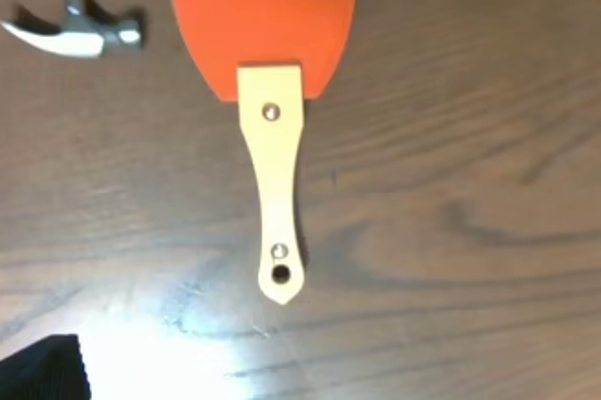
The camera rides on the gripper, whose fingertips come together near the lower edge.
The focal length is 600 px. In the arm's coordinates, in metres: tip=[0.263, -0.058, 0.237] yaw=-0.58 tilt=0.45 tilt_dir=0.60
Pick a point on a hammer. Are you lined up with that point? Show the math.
Hammer: pixel (87, 32)
Going straight down, the gripper lands at: (288, 226)
Gap right in the picture ≈ -0.103 m
Gap up in the picture ≈ 0.100 m
Picture right, in the arm's axes = (cos(yaw), sin(yaw)) = (cos(-0.58), sin(-0.58)) = (0.836, -0.548)
Picture up, in the arm's axes = (-sin(yaw), cos(yaw)) = (0.548, 0.836)
Move = gap right × picture right + gap up × picture up = -0.103 × (0.836, -0.548) + 0.100 × (0.548, 0.836) = (-0.031, 0.140) m
Goal = tip + move = (0.263, -0.058) + (-0.031, 0.140) = (0.232, 0.082) m
Length of the move = √((-0.031)² + 0.140²) = 0.143 m
Lined up (within 0.02 m)? 0.143 ≥ 0.02, so no
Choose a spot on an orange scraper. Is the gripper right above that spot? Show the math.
Orange scraper: pixel (262, 13)
Going straight down, the gripper lands at: (288, 226)
Gap right in the picture ≈ -0.015 m
Gap up in the picture ≈ 0.113 m
Picture right, in the arm's axes = (cos(yaw), sin(yaw)) = (cos(-0.58), sin(-0.58)) = (0.836, -0.548)
Picture up, in the arm's axes = (-sin(yaw), cos(yaw)) = (0.548, 0.836)
Move = gap right × picture right + gap up × picture up = -0.015 × (0.836, -0.548) + 0.113 × (0.548, 0.836) = (0.049, 0.103) m
Goal = tip + move = (0.263, -0.058) + (0.049, 0.103) = (0.312, 0.045) m
Length of the move = √(0.049² + 0.103²) = 0.114 m
Lined up (within 0.02 m)? 0.114 ≥ 0.02, so no
